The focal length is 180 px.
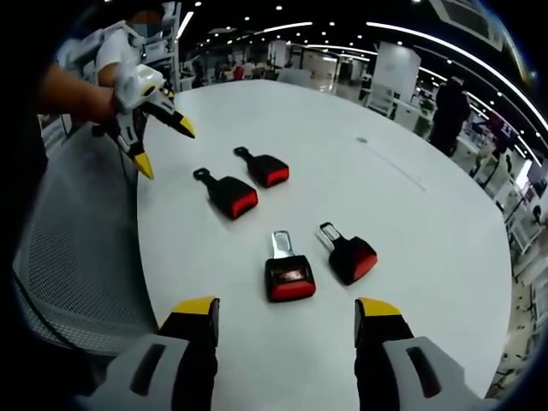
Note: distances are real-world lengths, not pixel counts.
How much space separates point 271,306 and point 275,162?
0.235 meters

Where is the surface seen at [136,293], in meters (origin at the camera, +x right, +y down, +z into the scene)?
(-0.188, 0.107, 0.167)

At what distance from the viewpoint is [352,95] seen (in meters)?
3.830

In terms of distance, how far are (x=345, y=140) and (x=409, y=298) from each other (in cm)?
44.7

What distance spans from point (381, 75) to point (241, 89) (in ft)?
15.228

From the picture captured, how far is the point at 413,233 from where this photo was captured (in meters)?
0.262

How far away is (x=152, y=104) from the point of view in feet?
0.724

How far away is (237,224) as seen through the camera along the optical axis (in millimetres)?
254

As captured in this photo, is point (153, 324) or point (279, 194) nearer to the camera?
point (153, 324)

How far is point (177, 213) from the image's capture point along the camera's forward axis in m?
0.260

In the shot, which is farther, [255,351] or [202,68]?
[202,68]

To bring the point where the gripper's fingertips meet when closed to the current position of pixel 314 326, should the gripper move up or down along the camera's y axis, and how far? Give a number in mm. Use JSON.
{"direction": "down", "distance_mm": 62}

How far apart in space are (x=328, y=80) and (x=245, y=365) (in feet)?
19.243

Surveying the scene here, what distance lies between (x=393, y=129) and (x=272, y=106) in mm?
576

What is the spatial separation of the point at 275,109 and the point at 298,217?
58.2 centimetres

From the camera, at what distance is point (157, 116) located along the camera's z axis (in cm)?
24.2

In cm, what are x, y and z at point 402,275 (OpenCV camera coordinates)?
(17.7, 9.1, 20.8)

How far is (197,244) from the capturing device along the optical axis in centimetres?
22.6

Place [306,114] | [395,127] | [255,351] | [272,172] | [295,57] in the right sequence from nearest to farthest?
[255,351] → [272,172] → [306,114] → [395,127] → [295,57]

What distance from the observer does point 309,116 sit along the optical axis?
616 mm

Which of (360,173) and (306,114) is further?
(306,114)

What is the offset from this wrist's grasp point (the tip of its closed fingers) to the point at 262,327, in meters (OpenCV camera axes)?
(-0.022, 0.059, 0.038)

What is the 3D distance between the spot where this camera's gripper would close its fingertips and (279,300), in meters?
0.064

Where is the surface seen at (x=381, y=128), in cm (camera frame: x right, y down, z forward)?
(44.7, -36.6, 64.5)

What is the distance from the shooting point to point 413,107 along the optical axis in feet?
6.128

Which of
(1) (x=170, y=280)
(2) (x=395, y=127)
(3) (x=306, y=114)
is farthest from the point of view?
(2) (x=395, y=127)

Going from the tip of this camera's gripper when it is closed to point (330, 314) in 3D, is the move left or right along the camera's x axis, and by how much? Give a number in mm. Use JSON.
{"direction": "right", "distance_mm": 53}
